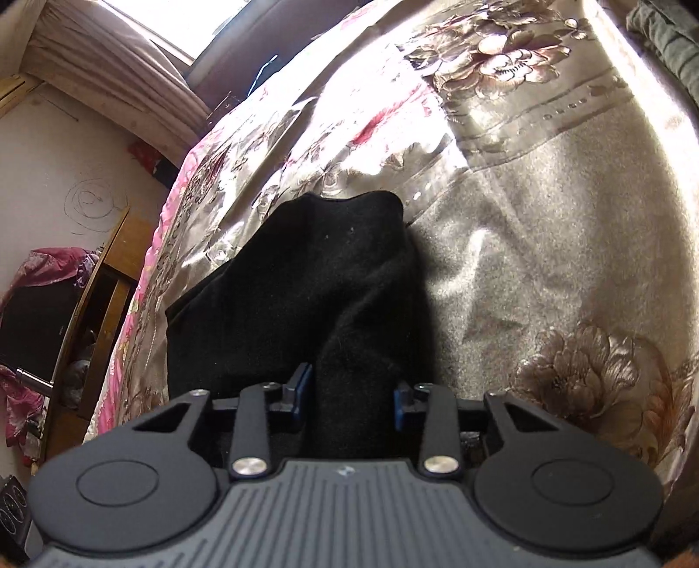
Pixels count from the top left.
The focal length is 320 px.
Is the spot at x=513, y=407 at less than 4 centimeters from the camera? No.
in the picture how much farther away the spot at x=150, y=294 is than the spot at x=526, y=221
[cm] Leave out the unit. 44.0
Could you work out the distance between the spot at x=483, y=168 and the spot at x=513, y=407, in cm? Leave out the unit. 13.7
quick check: the spot at x=237, y=307 or the spot at x=483, y=168 closer to cam? spot at x=483, y=168
Figure out whether the spot at x=418, y=260 or the spot at x=140, y=270 is nearer the camera. spot at x=418, y=260
